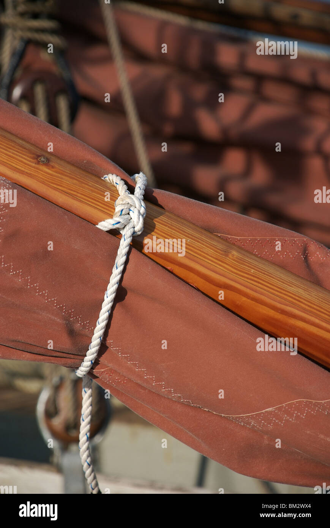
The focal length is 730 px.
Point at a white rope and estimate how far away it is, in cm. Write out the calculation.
Pixel: (128, 230)
Edge pixels: (91, 491), (136, 174)
Size in the image = sqrt((136 - 91)**2 + (491 - 174)**2) = 320 px
True size ~ 38.0 cm
Distance from the camera = focal length * true size / size in the image = 730 * 38.0 / 320 = 86.7 cm
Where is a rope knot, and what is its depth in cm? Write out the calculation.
Pixel: (127, 206)
Edge pixels: (122, 234), (135, 174)
Size in the image = sqrt((135 - 122)**2 + (234 - 174)**2) = 61 px
True size ~ 7.2 cm
Distance from the camera = focal length * true size / size in the image = 730 * 7.2 / 61 = 86.2 cm
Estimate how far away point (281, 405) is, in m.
0.926
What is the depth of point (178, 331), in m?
0.892
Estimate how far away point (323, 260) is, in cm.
101.4
